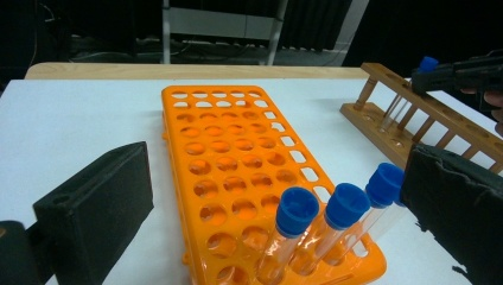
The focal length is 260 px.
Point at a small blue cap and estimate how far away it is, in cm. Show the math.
Location: (299, 204)
Endpoints: (289, 236), (304, 189)
Apparent span = sqrt((304 - 289)**2 + (236 - 189)**2) = 49 px
Actual span ~ 2.1 cm
Distance from the camera = focal length * actual span / apparent span = 260 * 2.1 / 49 = 11.1 cm
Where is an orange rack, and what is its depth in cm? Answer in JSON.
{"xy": [241, 157], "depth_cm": 22.3}
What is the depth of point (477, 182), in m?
0.063
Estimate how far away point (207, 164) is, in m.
0.211
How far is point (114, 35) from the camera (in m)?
1.544
